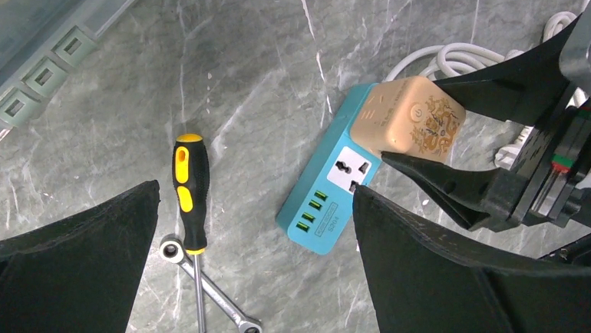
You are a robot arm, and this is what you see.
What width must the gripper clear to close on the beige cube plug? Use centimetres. Approximately 7.4cm.
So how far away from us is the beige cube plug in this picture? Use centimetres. Approximately 23.4cm.
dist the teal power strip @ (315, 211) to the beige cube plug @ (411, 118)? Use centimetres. Approximately 11.3cm.
